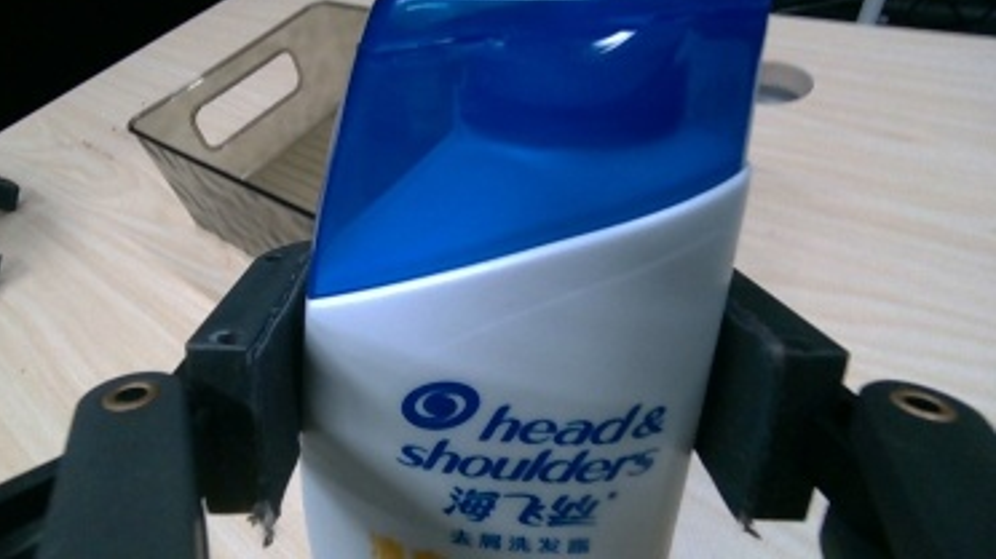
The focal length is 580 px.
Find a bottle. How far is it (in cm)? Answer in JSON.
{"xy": [534, 209], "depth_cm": 6.6}
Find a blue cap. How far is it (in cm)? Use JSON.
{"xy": [552, 92], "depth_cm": 6.3}
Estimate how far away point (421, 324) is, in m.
0.070
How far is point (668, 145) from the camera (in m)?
0.064
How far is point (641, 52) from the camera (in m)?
0.061
